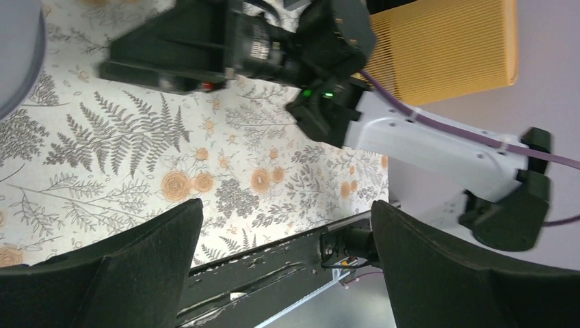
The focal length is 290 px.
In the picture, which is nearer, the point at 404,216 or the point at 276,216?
the point at 404,216

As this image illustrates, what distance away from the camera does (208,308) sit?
0.415 meters

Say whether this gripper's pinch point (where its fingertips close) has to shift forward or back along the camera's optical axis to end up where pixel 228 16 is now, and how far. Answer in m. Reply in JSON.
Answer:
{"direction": "forward", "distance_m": 0.073}

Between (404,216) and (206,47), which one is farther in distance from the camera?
(206,47)

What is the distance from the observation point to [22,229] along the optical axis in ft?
0.893

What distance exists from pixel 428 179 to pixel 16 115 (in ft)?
2.872

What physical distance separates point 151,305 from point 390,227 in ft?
0.306

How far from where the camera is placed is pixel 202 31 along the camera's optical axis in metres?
0.223

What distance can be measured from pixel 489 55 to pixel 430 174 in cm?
38.6

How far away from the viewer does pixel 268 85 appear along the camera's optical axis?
506mm

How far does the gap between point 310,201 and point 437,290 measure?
1.665 ft

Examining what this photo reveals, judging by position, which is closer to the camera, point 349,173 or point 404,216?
point 404,216

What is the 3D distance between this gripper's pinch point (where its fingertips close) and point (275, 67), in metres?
0.189

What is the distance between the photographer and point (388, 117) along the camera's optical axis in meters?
0.323

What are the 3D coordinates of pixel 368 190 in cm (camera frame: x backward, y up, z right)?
(-76.5, -6.0, 20.0)

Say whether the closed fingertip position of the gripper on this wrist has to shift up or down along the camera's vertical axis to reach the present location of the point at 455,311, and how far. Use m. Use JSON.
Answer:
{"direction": "down", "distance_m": 0.018}

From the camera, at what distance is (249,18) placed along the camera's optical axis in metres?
0.270

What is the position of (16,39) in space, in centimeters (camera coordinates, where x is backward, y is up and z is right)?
(-27.0, 11.8, -25.5)

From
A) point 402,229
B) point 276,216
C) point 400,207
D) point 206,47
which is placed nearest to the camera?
point 402,229

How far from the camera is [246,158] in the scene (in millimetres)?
470

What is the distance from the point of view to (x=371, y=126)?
323 millimetres

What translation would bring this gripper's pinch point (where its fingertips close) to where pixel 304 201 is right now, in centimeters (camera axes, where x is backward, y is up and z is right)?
(-42.5, -4.8, 2.8)

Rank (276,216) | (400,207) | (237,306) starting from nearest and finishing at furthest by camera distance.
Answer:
1. (237,306)
2. (276,216)
3. (400,207)

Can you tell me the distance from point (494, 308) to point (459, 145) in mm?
292

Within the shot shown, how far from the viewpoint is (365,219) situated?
740mm

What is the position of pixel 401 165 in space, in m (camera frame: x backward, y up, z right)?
(-0.895, 0.007, 0.335)

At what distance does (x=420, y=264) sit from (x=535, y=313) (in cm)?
4.1
